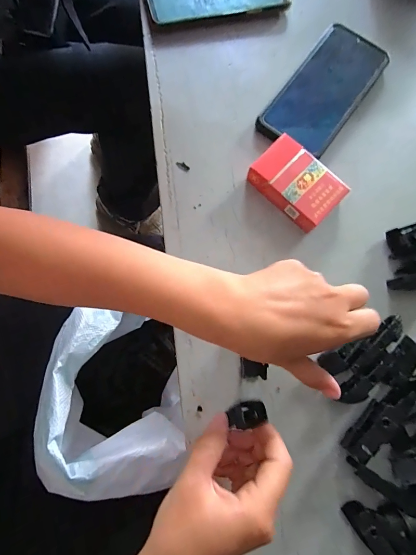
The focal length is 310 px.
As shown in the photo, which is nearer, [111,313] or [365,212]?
[365,212]

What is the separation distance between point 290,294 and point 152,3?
37.1cm

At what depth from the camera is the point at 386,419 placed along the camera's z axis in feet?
0.901

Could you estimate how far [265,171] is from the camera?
12.51 inches

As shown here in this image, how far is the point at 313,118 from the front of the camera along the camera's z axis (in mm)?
351

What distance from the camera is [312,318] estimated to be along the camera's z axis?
220 mm

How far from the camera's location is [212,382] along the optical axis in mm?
289

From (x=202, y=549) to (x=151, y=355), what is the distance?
48.5 centimetres

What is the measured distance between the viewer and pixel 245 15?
37.0 centimetres

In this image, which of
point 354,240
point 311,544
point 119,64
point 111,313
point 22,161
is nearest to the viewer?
point 311,544

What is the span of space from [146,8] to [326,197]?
29.6cm

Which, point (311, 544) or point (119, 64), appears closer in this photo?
point (311, 544)

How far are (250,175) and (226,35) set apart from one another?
185mm

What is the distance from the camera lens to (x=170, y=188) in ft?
1.069

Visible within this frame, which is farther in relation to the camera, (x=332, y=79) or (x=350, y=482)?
(x=332, y=79)

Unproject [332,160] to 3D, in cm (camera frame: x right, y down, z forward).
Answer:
(13.0, -12.3, 34.5)

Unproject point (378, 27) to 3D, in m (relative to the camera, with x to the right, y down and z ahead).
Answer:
(0.202, -0.298, 0.394)

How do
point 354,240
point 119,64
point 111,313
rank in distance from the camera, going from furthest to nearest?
point 119,64 → point 111,313 → point 354,240

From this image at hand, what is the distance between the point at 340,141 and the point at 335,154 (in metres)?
0.019

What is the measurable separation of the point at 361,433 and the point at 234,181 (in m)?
0.263

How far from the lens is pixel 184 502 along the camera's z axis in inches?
7.96

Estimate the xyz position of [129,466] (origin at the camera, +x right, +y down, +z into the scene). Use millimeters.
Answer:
(-84, 200, 322)

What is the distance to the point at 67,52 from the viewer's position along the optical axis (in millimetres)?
469
